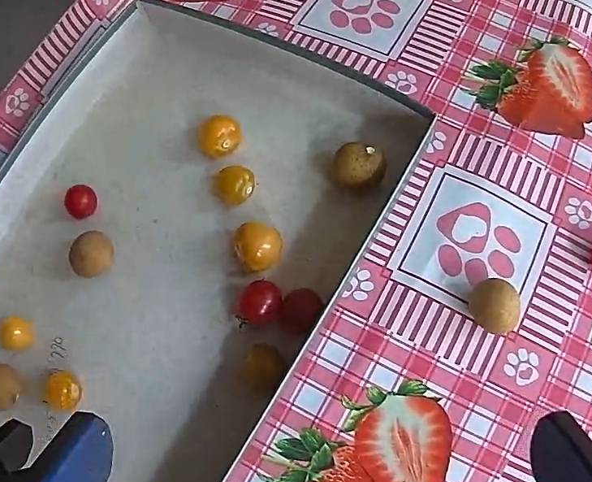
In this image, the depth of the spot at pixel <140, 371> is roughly 25 cm.
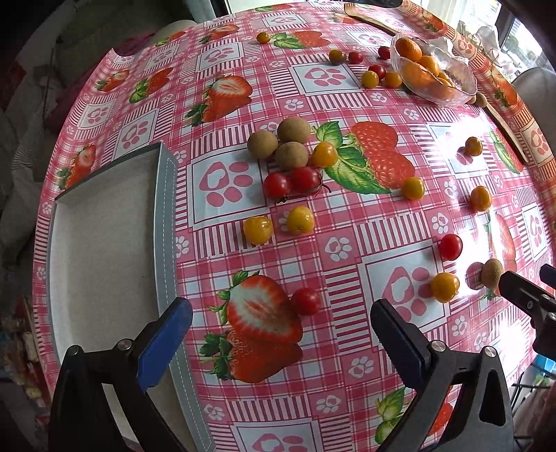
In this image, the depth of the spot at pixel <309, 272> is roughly 15 cm.
